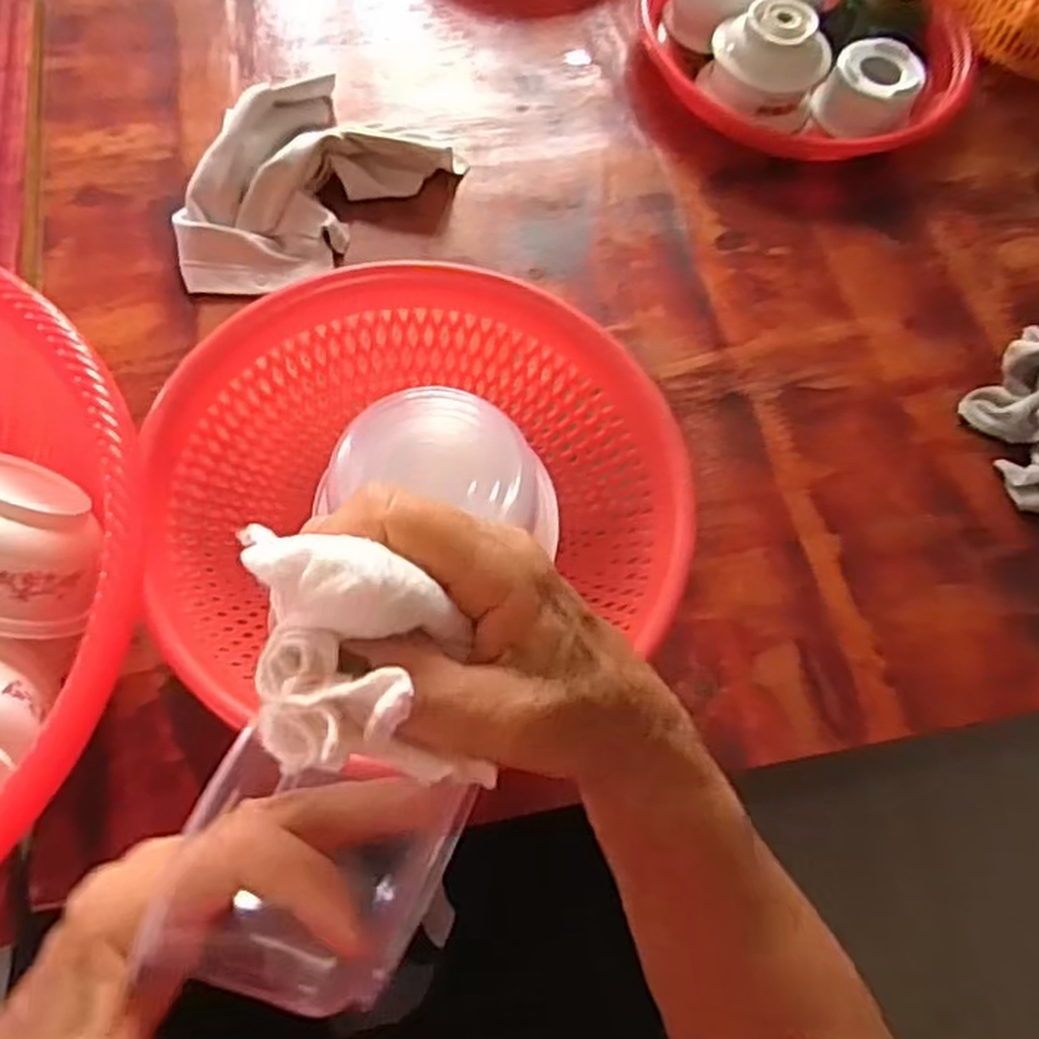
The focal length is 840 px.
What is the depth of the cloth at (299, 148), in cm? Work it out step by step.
Edge pixels: (188, 293), (410, 135)
Physical size: about 17.9 cm
Apparent size = sqrt((410 - 188)^2 + (293 - 135)^2) = 272 px
Distance from the camera = focal length * physical size / apparent size = 840 * 17.9 / 272 = 55.3 cm
